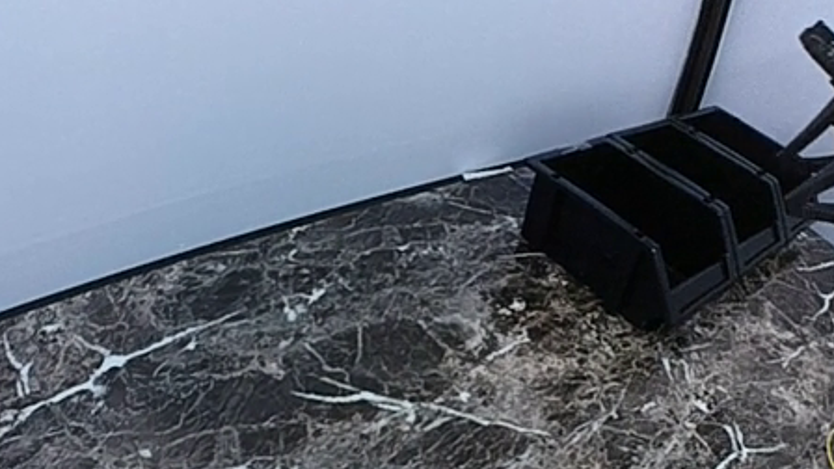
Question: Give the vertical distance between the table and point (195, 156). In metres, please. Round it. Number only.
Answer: 0.07

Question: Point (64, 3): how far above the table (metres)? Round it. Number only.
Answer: 0.22

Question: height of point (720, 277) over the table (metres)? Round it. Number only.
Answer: 0.03

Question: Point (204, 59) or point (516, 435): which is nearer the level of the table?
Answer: point (516, 435)

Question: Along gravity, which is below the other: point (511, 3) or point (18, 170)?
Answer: point (18, 170)

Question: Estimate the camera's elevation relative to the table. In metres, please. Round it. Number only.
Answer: 0.33

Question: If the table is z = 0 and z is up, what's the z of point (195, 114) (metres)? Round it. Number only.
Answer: 0.11

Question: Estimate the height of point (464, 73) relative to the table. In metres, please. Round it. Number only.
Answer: 0.10

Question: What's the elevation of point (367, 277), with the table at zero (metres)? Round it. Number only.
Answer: 0.00

